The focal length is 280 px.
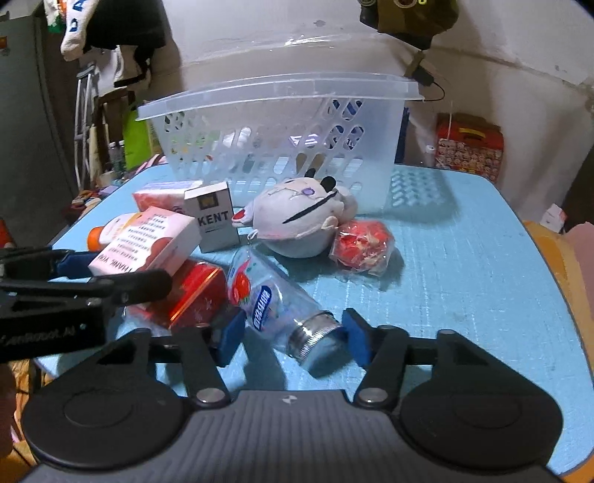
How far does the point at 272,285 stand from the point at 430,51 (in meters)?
0.97

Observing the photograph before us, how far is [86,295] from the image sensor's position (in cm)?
9.3

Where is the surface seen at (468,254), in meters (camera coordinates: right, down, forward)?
(0.151, 0.006, 0.205)

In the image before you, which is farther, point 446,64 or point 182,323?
point 446,64

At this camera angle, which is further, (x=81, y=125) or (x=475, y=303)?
(x=81, y=125)

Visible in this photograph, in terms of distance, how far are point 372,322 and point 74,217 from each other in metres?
1.43

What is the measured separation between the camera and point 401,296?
0.18 meters

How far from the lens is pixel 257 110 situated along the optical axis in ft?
0.67

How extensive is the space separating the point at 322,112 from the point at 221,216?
0.373 feet

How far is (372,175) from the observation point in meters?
0.23

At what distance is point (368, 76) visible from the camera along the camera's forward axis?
0.981 ft

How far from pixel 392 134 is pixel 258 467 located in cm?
23.3

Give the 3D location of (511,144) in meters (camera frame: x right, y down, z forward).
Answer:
(0.806, -0.381, 0.735)

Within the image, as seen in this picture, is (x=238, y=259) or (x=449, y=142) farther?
(x=449, y=142)

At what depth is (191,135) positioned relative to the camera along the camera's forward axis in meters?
0.24

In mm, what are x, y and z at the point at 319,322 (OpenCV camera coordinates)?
(11, 33, 119)

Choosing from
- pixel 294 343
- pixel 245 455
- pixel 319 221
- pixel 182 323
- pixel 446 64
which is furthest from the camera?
pixel 446 64

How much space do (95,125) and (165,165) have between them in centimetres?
124.3

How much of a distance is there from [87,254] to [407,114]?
917mm

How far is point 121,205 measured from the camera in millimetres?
340

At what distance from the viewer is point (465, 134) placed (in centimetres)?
76.0

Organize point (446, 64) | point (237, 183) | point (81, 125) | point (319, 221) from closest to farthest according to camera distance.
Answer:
point (319, 221)
point (237, 183)
point (446, 64)
point (81, 125)

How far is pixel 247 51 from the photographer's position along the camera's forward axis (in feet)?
2.79
